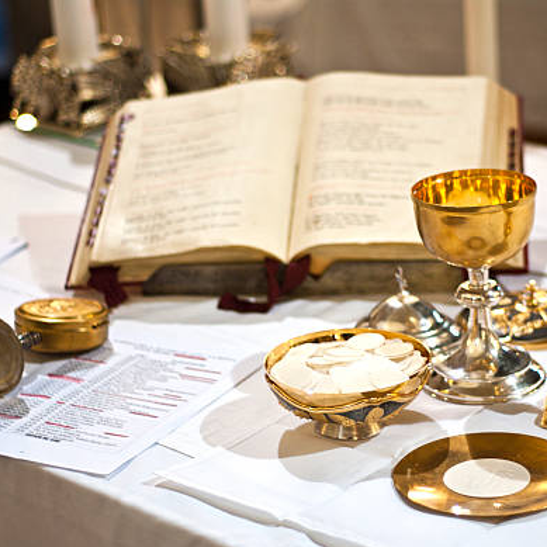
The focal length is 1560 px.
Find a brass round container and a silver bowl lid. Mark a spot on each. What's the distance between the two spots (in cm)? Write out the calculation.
Brass round container: pixel (63, 324), depth ≈ 146.1 cm
Silver bowl lid: pixel (412, 318), depth ≈ 148.0 cm
Gap across the image ≈ 32.6 cm
Depth gap = 148.0 − 146.1 = 1.9 cm
Total distance = √(gap across the image² + depth gap²) = √(32.6² + 1.9²) = 32.7 cm
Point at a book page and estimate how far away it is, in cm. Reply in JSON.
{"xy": [204, 172], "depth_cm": 167.7}
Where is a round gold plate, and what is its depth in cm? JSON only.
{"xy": [481, 446], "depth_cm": 128.1}
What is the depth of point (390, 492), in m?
1.236
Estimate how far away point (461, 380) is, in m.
1.383
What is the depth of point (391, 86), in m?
1.735
